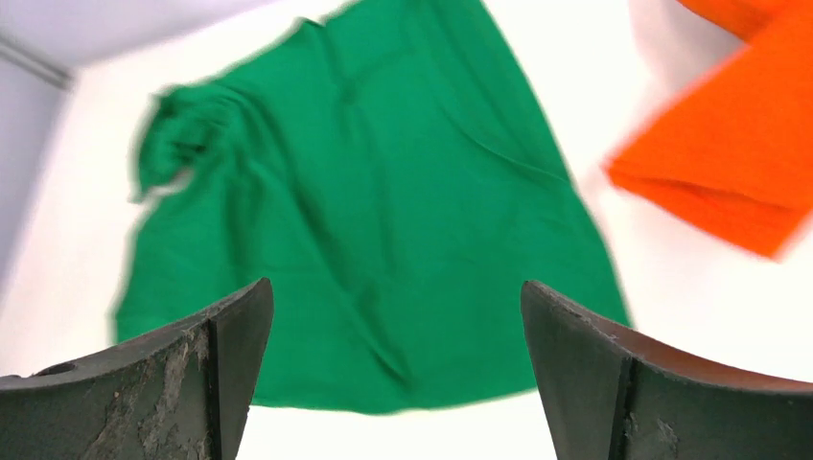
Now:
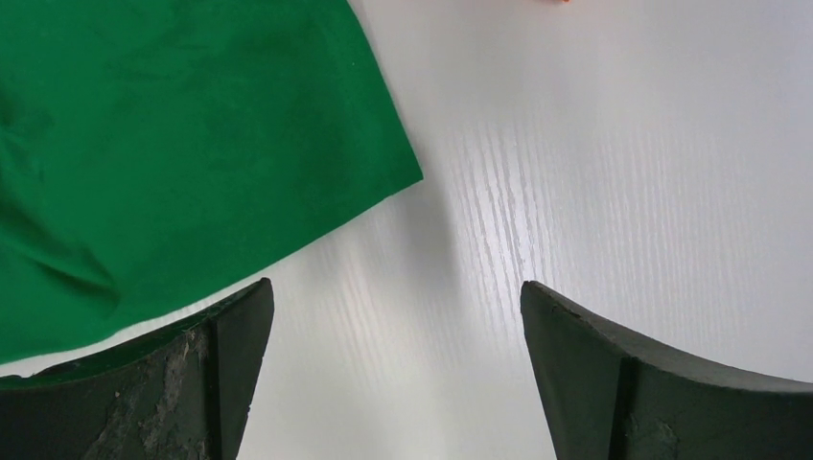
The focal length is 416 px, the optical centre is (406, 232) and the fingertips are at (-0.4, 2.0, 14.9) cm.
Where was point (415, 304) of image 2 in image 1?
out of view
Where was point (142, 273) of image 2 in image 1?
[430, 376]
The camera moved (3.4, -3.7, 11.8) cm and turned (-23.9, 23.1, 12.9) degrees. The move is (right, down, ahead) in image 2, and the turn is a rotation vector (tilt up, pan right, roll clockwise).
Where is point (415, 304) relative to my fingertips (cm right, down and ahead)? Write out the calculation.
Same point in image 1: out of view, so can't triangulate
Estimated depth ≈ 22.7 cm
Right of the camera = (x - centre x) * depth / focal length = (415 - 406) * 22.7 / 416 = 0.5 cm
Down from the camera = (y - centre y) * depth / focal length = (304 - 232) * 22.7 / 416 = 3.9 cm
Offset = (right, down, depth) - fingertips = (0.5, 3.9, 22.7) - (-0.4, 2.0, 14.9) = (0.9, 1.9, 7.8) cm
Between the fingers? no
